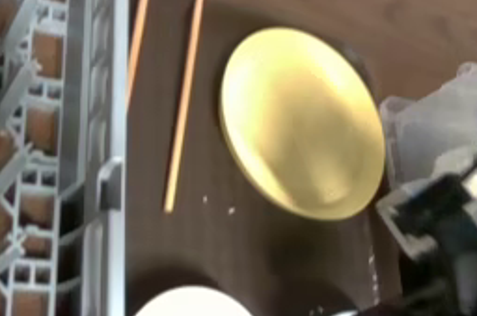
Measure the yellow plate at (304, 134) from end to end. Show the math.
True size ≈ 18.4 cm
Edge pixels: (255, 33), (347, 216)
Size in pixels = √((347 − 255)² + (216 − 33)²) = 205 px
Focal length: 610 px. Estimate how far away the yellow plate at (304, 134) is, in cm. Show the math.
Depth = focal length × true size ÷ size in pixels = 610 × 18.4 ÷ 205 = 54.8 cm
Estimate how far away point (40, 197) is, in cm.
41.4
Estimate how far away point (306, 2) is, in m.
0.633
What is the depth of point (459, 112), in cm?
55.1
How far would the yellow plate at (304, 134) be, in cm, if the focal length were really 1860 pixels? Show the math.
Depth = focal length × true size ÷ size in pixels = 1860 × 18.4 ÷ 205 = 166.9 cm
